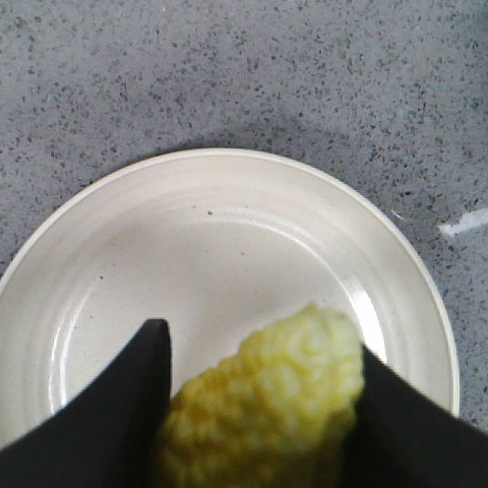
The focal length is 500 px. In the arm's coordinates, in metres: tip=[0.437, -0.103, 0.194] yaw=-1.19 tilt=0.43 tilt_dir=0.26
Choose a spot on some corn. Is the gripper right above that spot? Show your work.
Corn: pixel (264, 421)
Spot straight below the gripper: (238, 348)
Gap right in the image ≈ 0.001 m
Gap up in the image ≈ -0.005 m
Image right, in the arm's axes = (cos(yaw), sin(yaw)) = (cos(-1.19), sin(-1.19)) = (0.372, -0.928)
Image up, in the arm's axes = (-sin(yaw), cos(yaw)) = (0.928, 0.372)
Move = gap right · image right + gap up · image up = 0.001 · (0.372, -0.928) + (-0.005) · (0.928, 0.372) = (-0.004, -0.003) m
New position = tip + move = (0.437, -0.103) + (-0.004, -0.003) = (0.433, -0.106) m
Distance to move = √((-0.004)² + (-0.003)²) = 0.005 m
Lined up (within 0.02 m)? 0.005 < 0.02, so yes
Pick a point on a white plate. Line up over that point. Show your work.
White plate: pixel (217, 241)
Spot straight below the gripper: (238, 348)
Gap right in the image ≈ -0.002 m
Gap up in the image ≈ 0.027 m
Image right, in the arm's axes = (cos(yaw), sin(yaw)) = (cos(-1.19), sin(-1.19)) = (0.372, -0.928)
Image up, in the arm's axes = (-sin(yaw), cos(yaw)) = (0.928, 0.372)
Move = gap right · image right + gap up · image up = -0.002 · (0.372, -0.928) + 0.027 · (0.928, 0.372) = (0.024, 0.012) m
New position = tip + move = (0.437, -0.103) + (0.024, 0.012) = (0.461, -0.091) m
Distance to move = √(0.024² + 0.012²) = 0.027 m
Lined up before moving (within 0.02 m)? 0.027 ≥ 0.02, so no
